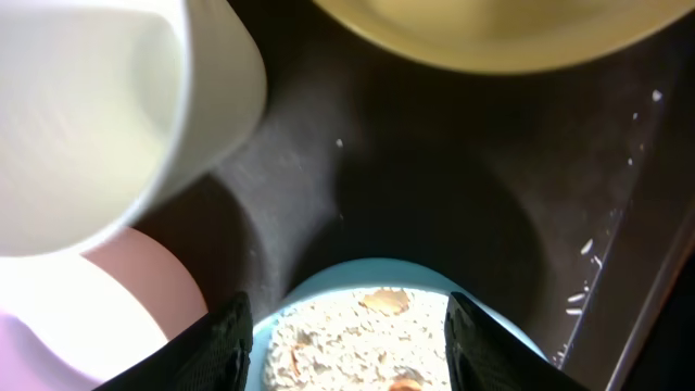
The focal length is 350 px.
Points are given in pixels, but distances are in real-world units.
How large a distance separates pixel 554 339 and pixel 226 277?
148 millimetres

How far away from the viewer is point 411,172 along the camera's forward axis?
14.2 cm

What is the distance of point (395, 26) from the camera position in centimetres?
12.6

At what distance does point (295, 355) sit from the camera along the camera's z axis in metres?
0.151

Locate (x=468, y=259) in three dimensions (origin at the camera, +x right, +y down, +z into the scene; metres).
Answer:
(0.053, 0.028, 0.149)

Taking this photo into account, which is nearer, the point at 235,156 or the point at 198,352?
the point at 198,352

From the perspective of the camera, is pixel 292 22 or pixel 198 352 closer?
pixel 198 352

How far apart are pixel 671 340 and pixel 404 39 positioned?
171mm

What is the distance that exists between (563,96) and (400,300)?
10.2cm

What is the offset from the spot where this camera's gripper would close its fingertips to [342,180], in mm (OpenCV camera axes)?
(-1, -40, 50)

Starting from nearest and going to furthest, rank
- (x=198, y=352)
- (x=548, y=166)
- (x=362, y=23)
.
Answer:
(x=198, y=352) < (x=362, y=23) < (x=548, y=166)

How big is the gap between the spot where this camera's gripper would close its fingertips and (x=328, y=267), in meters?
0.059

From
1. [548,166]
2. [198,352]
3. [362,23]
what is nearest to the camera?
[198,352]

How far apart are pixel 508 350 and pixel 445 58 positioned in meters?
0.094

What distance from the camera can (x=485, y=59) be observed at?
12.1 cm

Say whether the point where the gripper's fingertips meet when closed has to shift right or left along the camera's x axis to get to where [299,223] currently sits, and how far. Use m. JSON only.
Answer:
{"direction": "left", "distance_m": 0.019}

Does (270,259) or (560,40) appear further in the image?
(270,259)

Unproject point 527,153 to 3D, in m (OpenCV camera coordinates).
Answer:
(0.072, -0.016, 0.139)

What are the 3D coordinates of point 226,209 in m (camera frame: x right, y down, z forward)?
(-0.050, 0.006, 0.150)

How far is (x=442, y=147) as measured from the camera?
14.0 cm

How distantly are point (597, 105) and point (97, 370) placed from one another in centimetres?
24.8

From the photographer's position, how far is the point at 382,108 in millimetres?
138

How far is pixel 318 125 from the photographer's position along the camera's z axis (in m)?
0.140

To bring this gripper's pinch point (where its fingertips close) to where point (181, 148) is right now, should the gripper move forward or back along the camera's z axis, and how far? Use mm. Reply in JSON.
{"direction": "back", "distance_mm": 30}

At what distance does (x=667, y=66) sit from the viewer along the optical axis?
130 millimetres

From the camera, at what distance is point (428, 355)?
0.149 metres

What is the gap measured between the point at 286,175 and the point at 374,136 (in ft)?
0.129
